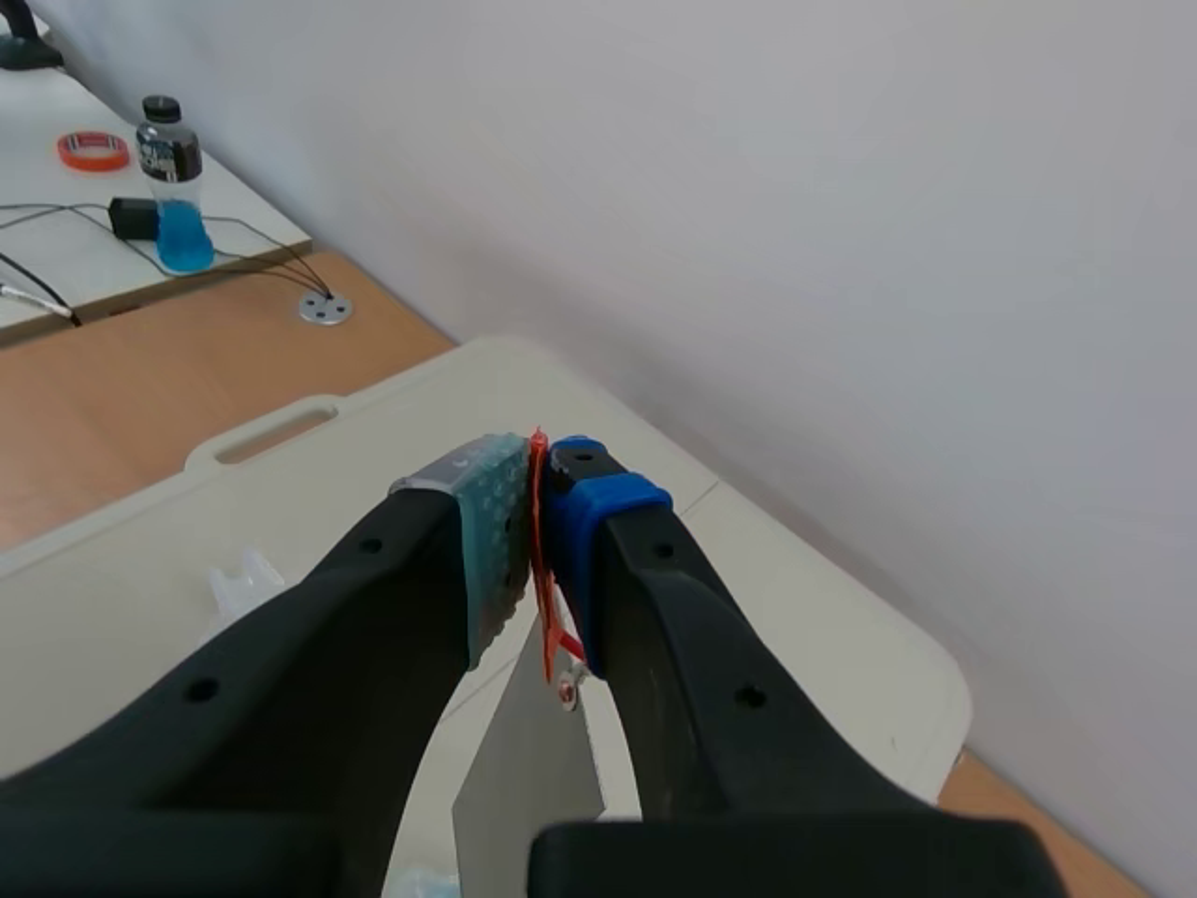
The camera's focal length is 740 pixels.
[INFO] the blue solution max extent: 3.6 inches.
